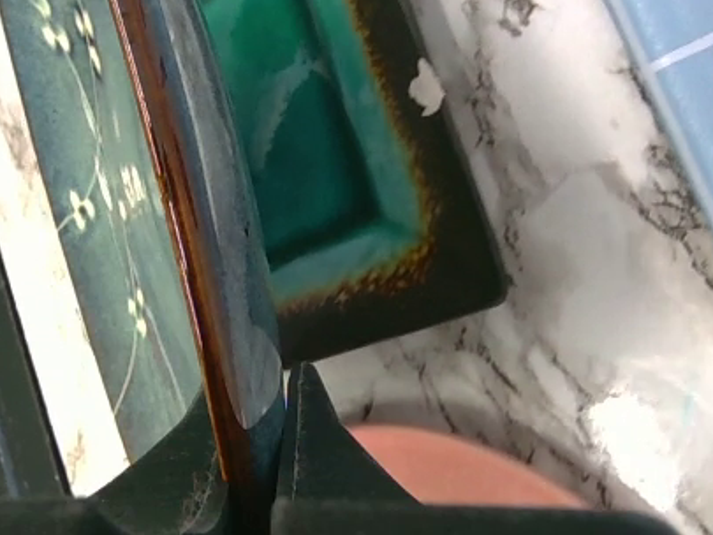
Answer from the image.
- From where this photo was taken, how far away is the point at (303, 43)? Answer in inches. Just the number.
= 10.1
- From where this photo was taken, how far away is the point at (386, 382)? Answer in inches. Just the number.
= 10.3
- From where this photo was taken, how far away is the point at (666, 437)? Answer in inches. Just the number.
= 8.1
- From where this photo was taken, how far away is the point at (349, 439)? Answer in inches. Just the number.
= 3.9
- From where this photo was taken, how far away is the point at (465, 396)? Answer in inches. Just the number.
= 9.6
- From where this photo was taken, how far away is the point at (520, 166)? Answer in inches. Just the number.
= 8.9
